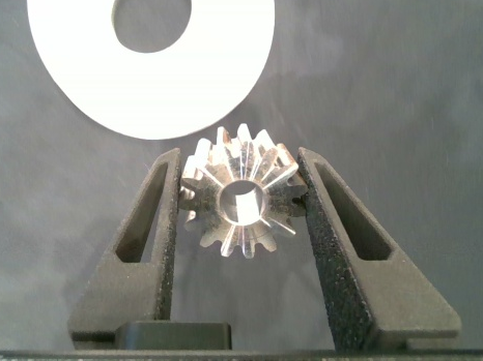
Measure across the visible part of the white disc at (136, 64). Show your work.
True size ≈ 13.1 cm
Endpoints: (45, 64), (264, 64)
Size in the image = 264 - 45 = 219 px
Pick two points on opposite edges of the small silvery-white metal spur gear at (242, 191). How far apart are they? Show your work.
True size ≈ 3.9 cm
Endpoints: (237, 245), (248, 131)
Size in the image = √((248 - 237)² + (245 - 131)²) = 115 px
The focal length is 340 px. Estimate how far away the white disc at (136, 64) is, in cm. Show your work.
Distance from the camera = focal length × true size / size in the image = 340 × 13.1 / 219 = 20.3 cm
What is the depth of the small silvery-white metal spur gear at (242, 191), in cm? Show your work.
Distance from the camera = focal length × true size / size in the image = 340 × 3.9 / 115 = 11.5 cm
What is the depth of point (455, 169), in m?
0.20
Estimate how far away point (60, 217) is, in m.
0.22
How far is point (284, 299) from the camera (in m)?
0.22
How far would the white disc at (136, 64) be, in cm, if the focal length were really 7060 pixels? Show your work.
Distance from the camera = focal length × true size / size in the image = 7060 × 13.1 / 219 = 422.3 cm
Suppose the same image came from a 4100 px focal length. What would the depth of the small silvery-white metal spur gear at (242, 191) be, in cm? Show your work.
Distance from the camera = focal length × true size / size in the image = 4100 × 3.9 / 115 = 139.0 cm
